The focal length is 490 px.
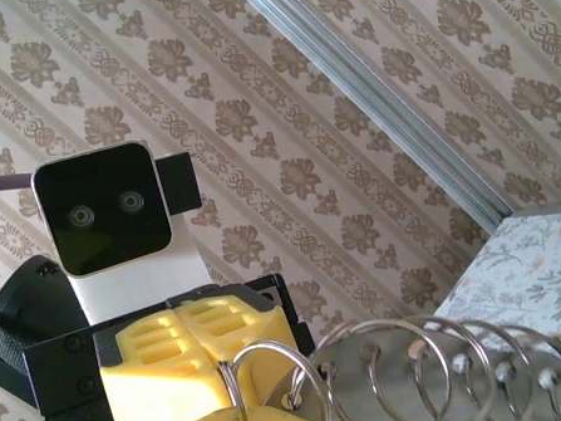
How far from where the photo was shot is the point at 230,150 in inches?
30.21

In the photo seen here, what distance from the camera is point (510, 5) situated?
1.824ft

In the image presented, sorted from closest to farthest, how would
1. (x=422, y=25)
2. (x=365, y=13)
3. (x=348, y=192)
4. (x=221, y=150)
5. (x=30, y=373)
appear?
(x=30, y=373)
(x=422, y=25)
(x=365, y=13)
(x=221, y=150)
(x=348, y=192)

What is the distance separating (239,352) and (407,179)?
771 mm

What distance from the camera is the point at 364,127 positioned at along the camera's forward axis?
2.719 feet

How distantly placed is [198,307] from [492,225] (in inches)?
31.55

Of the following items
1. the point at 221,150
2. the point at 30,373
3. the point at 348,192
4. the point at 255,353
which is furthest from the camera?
the point at 348,192

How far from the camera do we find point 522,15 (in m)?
0.555

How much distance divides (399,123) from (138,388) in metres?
0.769

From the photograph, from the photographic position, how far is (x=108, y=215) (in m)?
0.170

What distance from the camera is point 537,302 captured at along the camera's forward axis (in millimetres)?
611

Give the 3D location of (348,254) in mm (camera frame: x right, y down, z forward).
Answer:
(109, 72, 807)

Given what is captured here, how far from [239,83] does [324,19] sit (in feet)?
0.528

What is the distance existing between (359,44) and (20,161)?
1.743 ft

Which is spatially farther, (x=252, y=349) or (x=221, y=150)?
(x=221, y=150)

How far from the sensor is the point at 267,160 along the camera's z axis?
78.2 cm

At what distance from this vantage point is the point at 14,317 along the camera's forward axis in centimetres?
22.3

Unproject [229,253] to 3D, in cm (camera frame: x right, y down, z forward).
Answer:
(-8.0, 6.6, 75.4)

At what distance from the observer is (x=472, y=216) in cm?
86.4

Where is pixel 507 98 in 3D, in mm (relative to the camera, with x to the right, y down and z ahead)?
(291, -143, 665)

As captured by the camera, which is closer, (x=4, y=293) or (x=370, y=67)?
(x=4, y=293)

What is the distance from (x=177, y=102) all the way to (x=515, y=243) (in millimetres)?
543

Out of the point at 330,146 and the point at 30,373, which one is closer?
the point at 30,373
